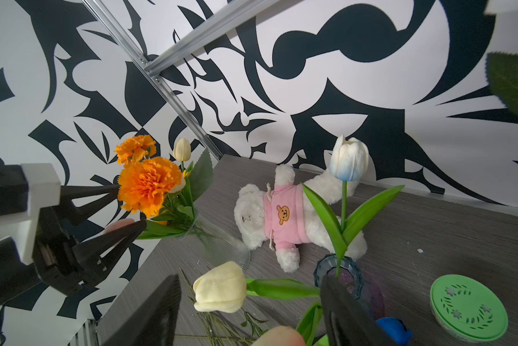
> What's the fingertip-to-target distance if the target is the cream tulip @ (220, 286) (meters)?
About 0.075 meters straight-line.
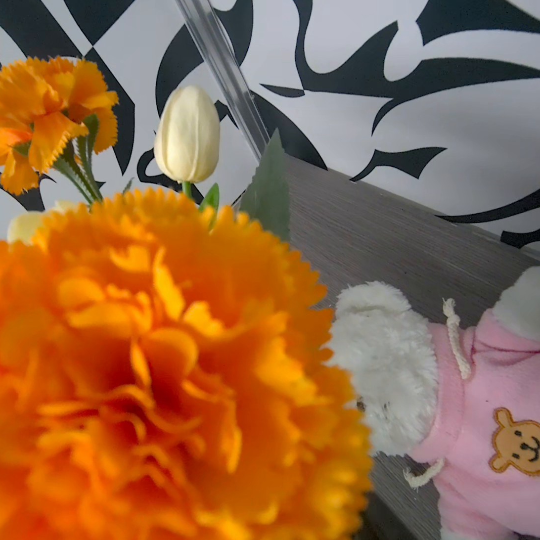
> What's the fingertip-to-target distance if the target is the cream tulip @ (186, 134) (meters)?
About 0.151 meters straight-line.
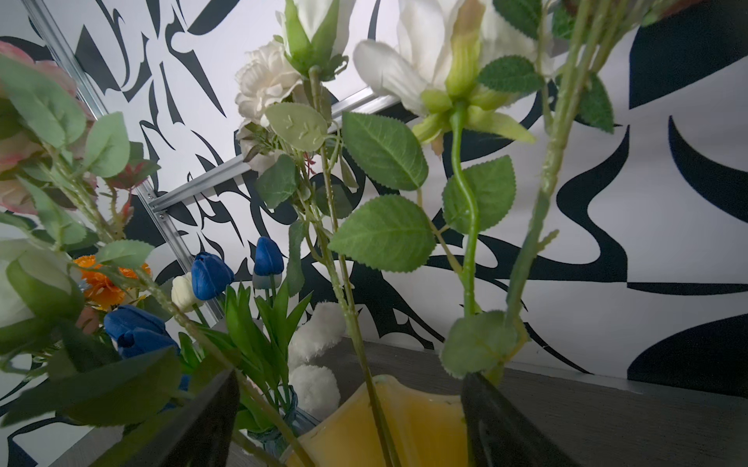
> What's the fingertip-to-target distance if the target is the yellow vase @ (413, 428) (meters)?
About 0.099 meters straight-line.
